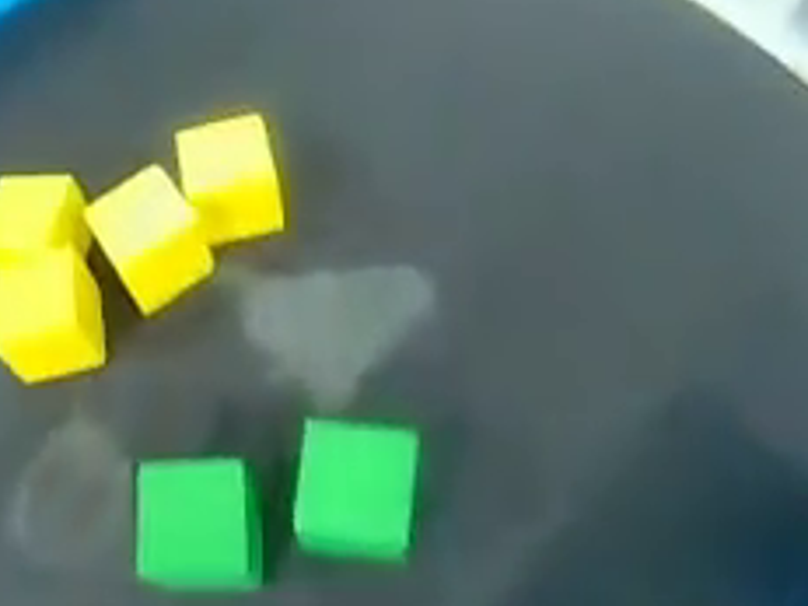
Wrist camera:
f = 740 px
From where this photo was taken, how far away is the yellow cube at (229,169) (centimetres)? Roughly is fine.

Somewhere near 23 centimetres.

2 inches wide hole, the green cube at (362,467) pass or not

Yes

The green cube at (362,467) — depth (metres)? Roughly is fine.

It's 0.19 metres away.

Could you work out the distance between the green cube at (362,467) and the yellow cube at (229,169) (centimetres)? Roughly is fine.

~11 centimetres

